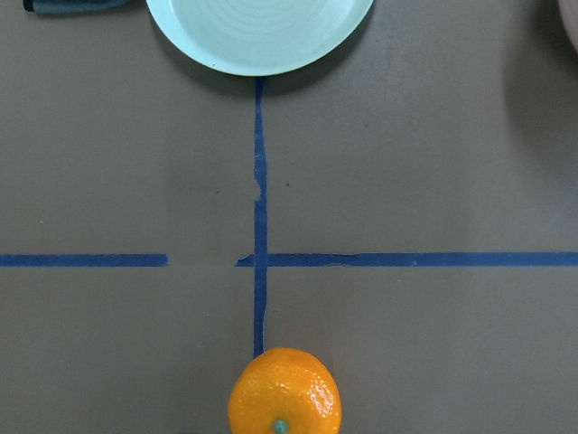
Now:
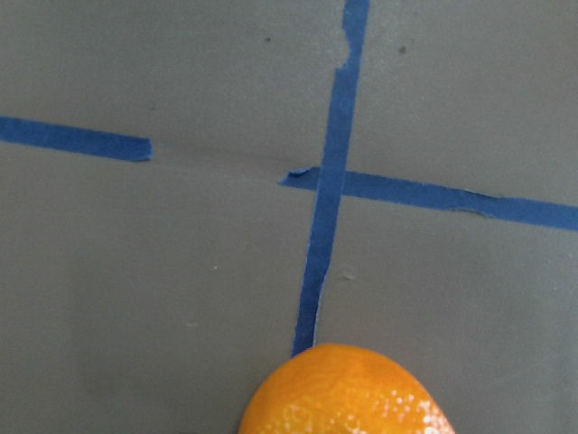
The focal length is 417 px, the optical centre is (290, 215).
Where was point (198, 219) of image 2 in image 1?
[195, 291]
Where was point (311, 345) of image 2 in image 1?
[263, 350]
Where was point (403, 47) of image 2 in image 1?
[288, 183]
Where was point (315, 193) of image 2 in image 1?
[253, 268]
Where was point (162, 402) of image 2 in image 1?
[191, 389]
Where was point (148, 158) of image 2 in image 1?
[167, 264]
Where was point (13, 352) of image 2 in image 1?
[114, 372]
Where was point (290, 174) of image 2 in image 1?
[239, 260]
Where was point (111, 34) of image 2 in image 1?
[139, 204]
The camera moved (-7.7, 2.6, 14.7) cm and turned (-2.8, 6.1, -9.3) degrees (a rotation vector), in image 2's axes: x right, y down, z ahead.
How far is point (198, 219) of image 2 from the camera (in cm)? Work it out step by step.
Same point in image 1: (195, 291)
Lens distortion: small
Corrected for the turn = (195, 291) rotated by (2.8, -6.1, 9.3) degrees = (138, 252)
Shift in x = 138 - 198 = -60 px
Pixels from centre = 138 - 290 = -152 px
Depth = (focal length * move right - pixels from centre * move ahead) / shift = (417 * (-7.7) - (-152) * 14.7) / (-60) = (-3210.9 - (-2234.4)) / (-60) = -976.5 / (-60) = 16.3 cm
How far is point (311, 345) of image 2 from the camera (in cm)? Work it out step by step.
Same point in image 1: (263, 350)
Lens distortion: small
Corrected for the turn = (263, 350) rotated by (2.8, -6.1, 9.3) degrees = (199, 320)
Shift in x = 199 - 311 = -112 px
Pixels from centre = 199 - 290 = -91 px
Depth = (focal length * move right - pixels from centre * move ahead) / shift = (417 * (-7.7) - (-91) * 14.7) / (-112) = (-3210.9 - (-1337.7)) / (-112) = -1873.2 / (-112) = 16.7 cm
